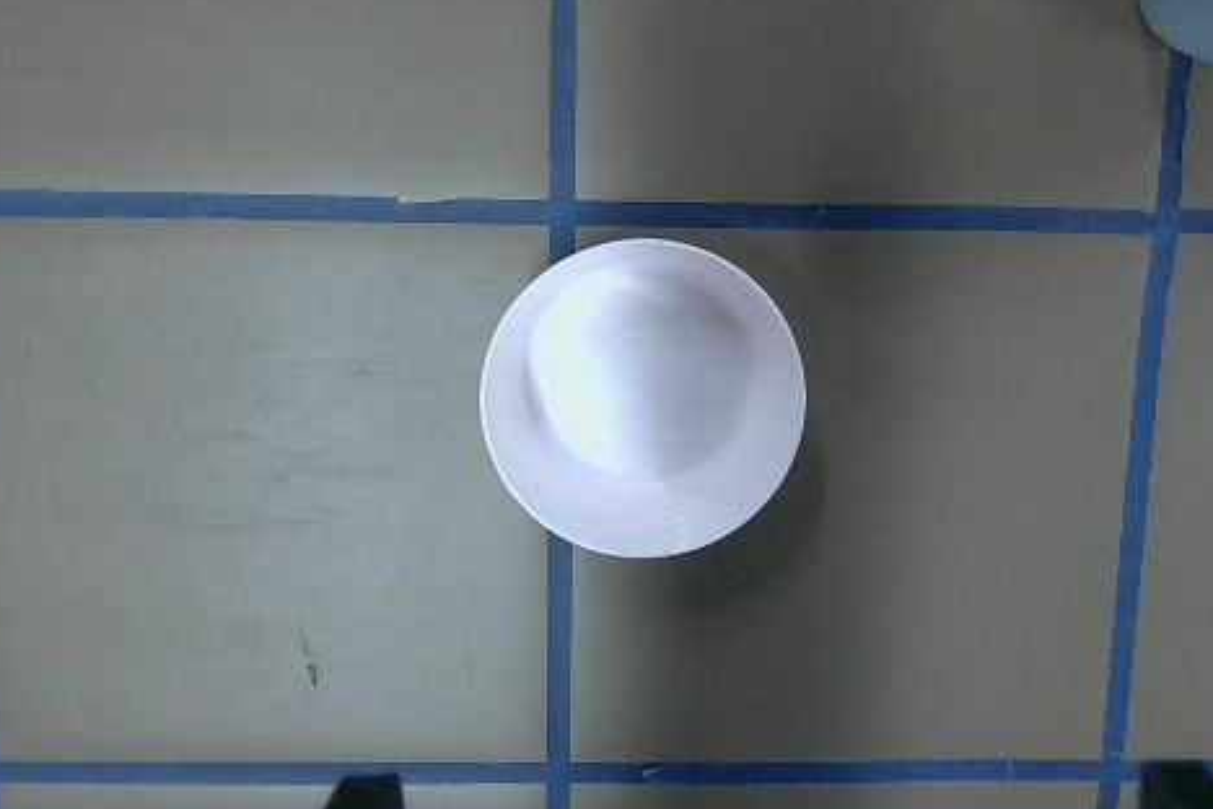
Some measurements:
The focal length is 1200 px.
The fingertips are 33 centimetres off the table.
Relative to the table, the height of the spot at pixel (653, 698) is 0 centimetres.
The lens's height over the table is 48 centimetres.
